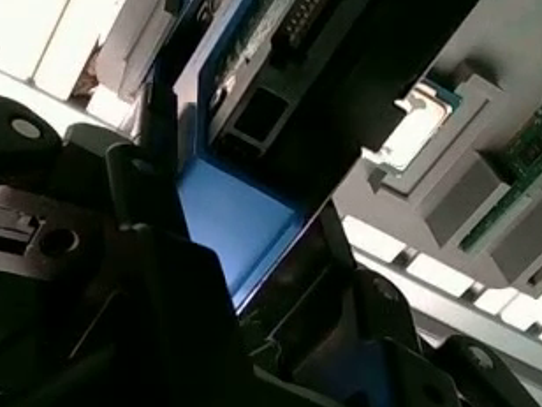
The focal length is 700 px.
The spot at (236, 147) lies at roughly 0.116 m from the camera.
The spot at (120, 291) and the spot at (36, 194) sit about 0.023 m from each other.
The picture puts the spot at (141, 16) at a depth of 0.245 m.
